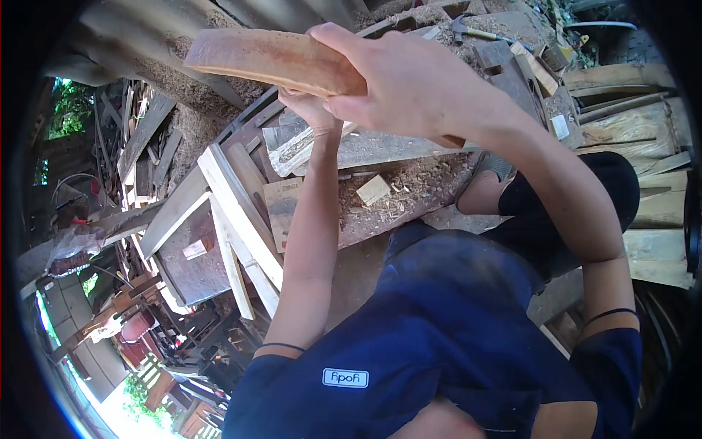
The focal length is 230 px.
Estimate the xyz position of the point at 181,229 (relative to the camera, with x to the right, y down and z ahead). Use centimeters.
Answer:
(-78.5, 3.4, 77.5)

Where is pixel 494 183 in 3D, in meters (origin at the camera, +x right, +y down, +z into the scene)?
(0.298, -0.083, 0.421)

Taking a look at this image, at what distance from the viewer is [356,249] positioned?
1.325 meters

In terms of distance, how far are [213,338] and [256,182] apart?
1.467 m

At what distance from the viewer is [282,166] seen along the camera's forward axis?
45.2cm

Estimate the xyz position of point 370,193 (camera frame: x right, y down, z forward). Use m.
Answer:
(0.034, -0.072, 0.575)

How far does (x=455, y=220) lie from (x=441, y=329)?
44.65 inches

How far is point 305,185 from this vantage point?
0.945 feet

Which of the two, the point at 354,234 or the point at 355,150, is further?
the point at 354,234

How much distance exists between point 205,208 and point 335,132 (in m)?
0.700

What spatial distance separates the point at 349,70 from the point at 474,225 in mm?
1234

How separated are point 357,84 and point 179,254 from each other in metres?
1.125

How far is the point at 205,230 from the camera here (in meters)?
0.741

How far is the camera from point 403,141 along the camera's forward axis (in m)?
0.412

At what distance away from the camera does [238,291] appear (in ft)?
2.495

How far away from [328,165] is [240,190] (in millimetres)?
417

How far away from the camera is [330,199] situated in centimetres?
29.3

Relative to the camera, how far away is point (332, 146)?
276 millimetres

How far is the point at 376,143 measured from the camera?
1.393 feet
